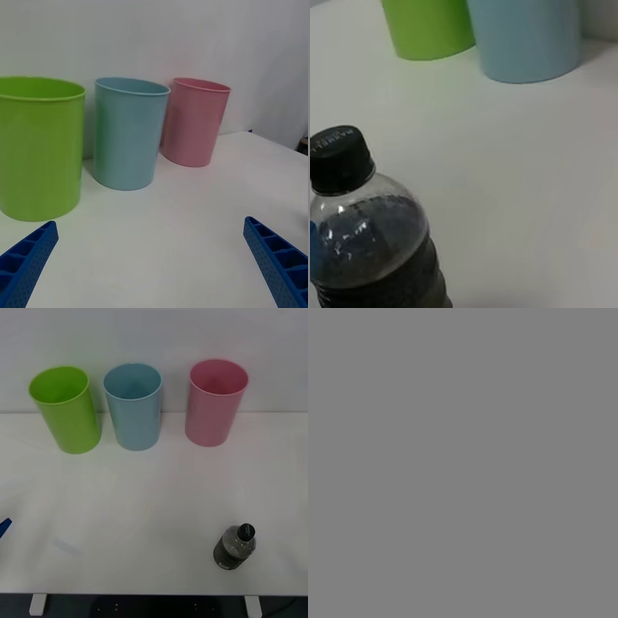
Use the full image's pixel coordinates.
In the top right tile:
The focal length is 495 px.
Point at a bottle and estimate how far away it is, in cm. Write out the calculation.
Pixel: (378, 289)
Endpoints: (317, 289), (436, 253)
Apparent size = sqrt((436 - 317)**2 + (289 - 253)**2) = 124 px
True size ~ 6.6 cm
Distance from the camera = focal length * true size / apparent size = 495 * 6.6 / 124 = 26.3 cm
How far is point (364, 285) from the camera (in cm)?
24.0
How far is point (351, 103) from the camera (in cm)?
69.0
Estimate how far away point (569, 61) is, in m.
0.674
